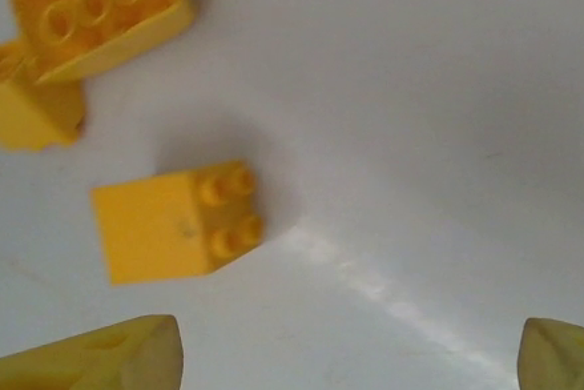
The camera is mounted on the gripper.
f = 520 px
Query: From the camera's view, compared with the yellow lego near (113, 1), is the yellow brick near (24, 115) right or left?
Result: Left
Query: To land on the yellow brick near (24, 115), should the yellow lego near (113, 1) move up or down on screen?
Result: Down
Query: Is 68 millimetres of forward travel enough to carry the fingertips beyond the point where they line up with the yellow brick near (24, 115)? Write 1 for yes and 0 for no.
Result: 0
